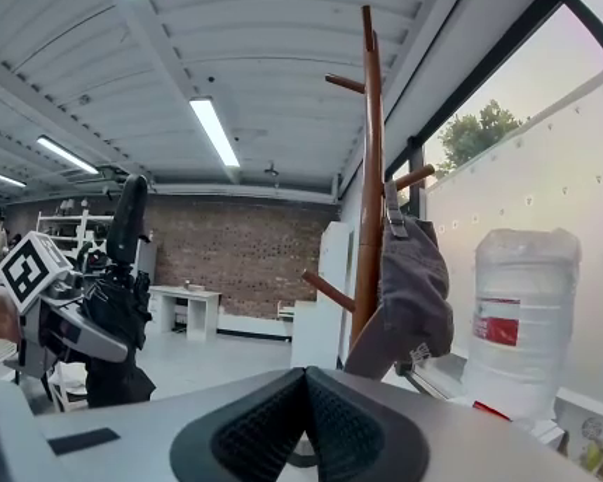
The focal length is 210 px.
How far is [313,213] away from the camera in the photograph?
3.941 metres

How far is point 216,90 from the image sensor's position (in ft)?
6.227

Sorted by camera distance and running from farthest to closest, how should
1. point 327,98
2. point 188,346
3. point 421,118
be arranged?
1. point 188,346
2. point 327,98
3. point 421,118

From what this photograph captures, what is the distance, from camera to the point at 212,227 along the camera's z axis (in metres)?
3.844

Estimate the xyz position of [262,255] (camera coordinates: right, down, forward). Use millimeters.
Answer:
(-696, 259, 3792)

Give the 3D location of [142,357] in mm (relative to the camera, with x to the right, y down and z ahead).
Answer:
(-1967, 1366, 2007)

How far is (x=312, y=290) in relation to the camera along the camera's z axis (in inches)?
146.05

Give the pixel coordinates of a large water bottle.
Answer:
[518,321]

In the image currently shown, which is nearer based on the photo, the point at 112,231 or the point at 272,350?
the point at 112,231

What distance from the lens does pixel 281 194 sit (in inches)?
148.28

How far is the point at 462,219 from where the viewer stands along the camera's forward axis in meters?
1.228

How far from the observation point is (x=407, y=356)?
0.224 m

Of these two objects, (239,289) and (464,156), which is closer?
(464,156)

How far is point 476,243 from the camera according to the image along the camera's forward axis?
1068 millimetres

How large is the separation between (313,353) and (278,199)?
8.971 ft

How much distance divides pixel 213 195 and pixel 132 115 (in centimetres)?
202.2

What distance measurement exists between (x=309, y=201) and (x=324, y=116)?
1.763 m

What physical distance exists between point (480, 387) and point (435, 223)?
4.793ft
